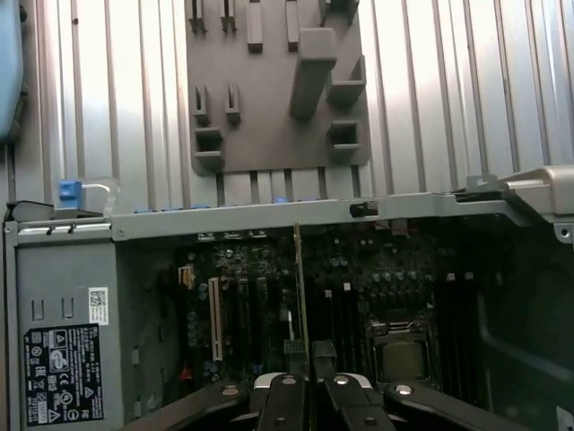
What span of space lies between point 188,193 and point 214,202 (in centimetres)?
3.2

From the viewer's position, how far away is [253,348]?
382 millimetres

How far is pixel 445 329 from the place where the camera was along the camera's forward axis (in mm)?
393

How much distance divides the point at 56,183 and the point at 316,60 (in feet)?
1.063

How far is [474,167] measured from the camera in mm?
426

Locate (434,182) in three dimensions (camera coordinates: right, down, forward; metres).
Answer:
(0.178, -0.045, 0.422)

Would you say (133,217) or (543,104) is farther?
(543,104)

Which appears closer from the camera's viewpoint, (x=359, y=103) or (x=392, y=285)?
(x=392, y=285)

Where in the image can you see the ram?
(299, 278)

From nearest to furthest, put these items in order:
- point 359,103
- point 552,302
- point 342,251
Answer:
point 552,302 < point 342,251 < point 359,103

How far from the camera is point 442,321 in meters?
0.394

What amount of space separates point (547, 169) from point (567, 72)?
0.913 ft

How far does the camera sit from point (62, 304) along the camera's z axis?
24.0 centimetres

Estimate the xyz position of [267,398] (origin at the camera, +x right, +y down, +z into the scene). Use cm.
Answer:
(-0.5, 5.0, 9.9)

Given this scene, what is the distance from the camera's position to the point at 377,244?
394mm

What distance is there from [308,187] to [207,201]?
0.386ft

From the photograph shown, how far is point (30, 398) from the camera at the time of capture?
0.235 m

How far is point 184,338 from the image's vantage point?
379mm
